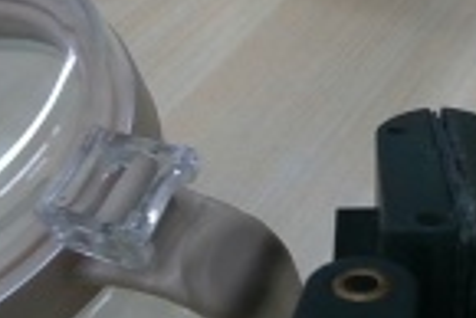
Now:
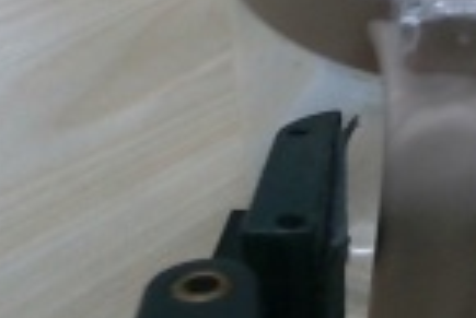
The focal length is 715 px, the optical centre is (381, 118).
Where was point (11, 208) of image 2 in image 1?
out of view
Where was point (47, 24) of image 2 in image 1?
out of view
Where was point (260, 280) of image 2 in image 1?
on the gripper
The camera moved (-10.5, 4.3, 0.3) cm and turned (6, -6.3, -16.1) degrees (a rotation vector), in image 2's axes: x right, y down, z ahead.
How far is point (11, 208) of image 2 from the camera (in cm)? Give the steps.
Match in image 1: out of view, so can't triangulate
Depth by eye ≈ 18.1 cm
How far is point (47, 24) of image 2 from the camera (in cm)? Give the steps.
Match in image 1: out of view, so can't triangulate
Depth by eye ≈ 22.7 cm
